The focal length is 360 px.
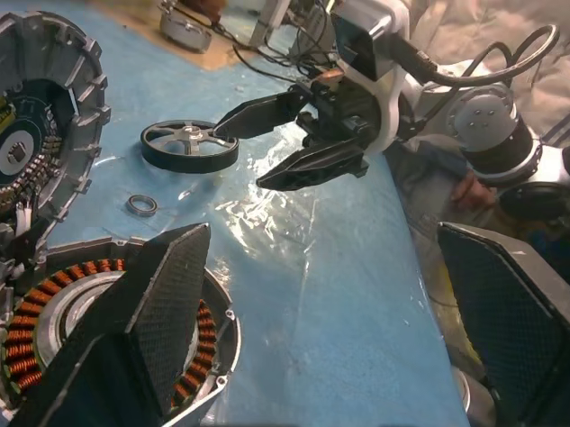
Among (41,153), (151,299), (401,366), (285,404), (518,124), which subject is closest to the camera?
(151,299)

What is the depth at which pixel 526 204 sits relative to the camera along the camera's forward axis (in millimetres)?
334

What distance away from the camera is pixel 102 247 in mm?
165

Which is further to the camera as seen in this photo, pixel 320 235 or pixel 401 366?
pixel 320 235

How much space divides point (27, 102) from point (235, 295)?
0.144 metres

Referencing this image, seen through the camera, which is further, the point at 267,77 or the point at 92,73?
the point at 267,77

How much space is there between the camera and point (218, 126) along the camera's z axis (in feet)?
0.810

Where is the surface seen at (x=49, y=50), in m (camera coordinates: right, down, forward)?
(-0.070, -0.049, 0.106)

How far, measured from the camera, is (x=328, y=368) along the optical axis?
19.9 centimetres

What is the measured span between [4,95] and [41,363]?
0.087 m

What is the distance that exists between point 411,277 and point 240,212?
16.3 centimetres

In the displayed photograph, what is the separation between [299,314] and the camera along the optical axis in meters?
0.224

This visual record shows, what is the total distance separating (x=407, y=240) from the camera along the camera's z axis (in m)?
0.380

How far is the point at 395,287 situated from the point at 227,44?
2.200 feet

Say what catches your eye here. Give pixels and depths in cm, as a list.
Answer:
- spoked rotor [190, 146]: 29.8 cm

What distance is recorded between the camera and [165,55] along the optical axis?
530 millimetres

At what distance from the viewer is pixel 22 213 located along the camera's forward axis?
129mm

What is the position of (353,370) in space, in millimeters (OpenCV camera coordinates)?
(40, 92, 206)
